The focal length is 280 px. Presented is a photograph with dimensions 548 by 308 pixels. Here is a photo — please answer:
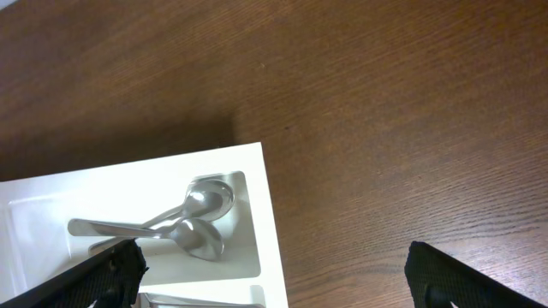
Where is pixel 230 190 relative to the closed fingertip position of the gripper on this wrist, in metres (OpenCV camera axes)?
(-0.040, 0.002, 0.177)

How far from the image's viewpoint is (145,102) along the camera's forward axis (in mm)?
297

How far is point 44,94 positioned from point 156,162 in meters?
0.189

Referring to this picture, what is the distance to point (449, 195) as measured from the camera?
260 mm

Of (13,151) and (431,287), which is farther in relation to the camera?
(13,151)

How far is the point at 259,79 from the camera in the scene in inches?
11.00

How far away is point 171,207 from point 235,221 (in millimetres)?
72

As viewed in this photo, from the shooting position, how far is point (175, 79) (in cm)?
29.1

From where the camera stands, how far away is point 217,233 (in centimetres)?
27.8

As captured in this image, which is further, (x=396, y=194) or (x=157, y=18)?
(x=157, y=18)

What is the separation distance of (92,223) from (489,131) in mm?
415

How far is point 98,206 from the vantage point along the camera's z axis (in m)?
0.306

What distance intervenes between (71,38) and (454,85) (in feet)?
1.313

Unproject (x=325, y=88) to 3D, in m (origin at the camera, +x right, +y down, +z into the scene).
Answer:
(0.053, -0.063, 0.271)

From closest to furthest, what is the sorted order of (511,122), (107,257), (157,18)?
(107,257)
(511,122)
(157,18)

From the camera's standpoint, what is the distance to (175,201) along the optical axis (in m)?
0.293

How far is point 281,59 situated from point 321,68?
0.133 ft

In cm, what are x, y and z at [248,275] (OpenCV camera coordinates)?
(-2.0, 10.6, 24.0)

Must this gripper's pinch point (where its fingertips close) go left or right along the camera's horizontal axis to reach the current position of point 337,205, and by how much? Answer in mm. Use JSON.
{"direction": "right", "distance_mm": 66}

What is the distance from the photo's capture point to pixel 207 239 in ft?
0.891

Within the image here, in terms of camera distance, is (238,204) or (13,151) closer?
(238,204)

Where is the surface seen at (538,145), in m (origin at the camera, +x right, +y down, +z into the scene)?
(0.240, -0.006, 0.248)

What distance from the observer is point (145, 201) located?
298mm

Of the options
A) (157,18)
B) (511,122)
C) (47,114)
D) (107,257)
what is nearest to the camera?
(107,257)

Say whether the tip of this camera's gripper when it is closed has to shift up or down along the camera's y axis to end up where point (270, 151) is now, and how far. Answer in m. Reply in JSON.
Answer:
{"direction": "up", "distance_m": 0.037}

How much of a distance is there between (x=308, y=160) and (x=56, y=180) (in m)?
0.240

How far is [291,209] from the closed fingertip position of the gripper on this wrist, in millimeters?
188
